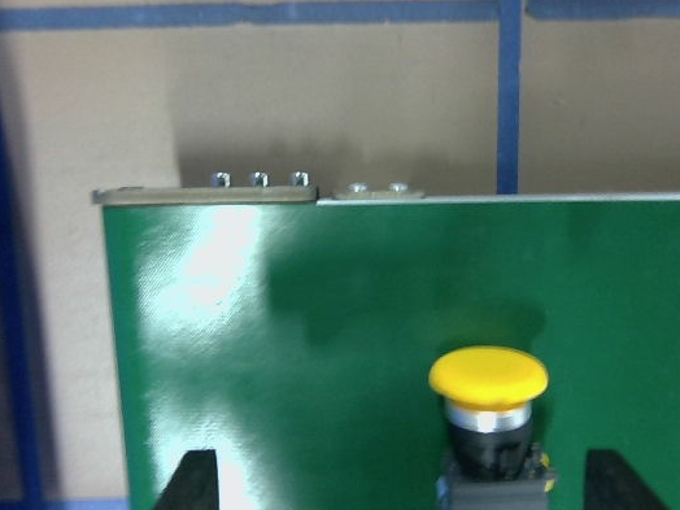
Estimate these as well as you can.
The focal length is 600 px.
Tell me the distance from the viewpoint to the spot at pixel (174, 118).
approximately 283 millimetres
Tell me the distance from the viewpoint to the spot at pixel (290, 278).
approximately 223 millimetres
Tell me the distance from the viewpoint to the spot at pixel (158, 369).
approximately 231 millimetres
Tell me the distance from the viewpoint to the spot at pixel (303, 506).
approximately 238 millimetres
Tell me the distance from the viewpoint to the spot at pixel (524, 130).
approximately 279 millimetres
Tell me the distance from the viewpoint to the spot at pixel (658, 47).
approximately 272 millimetres
In the actual world, the spot at pixel (158, 369) is how far from the spot at pixel (290, 278)?
approximately 61 millimetres
In this picture, how far from the camera is the spot at pixel (183, 378)?
approximately 231 millimetres
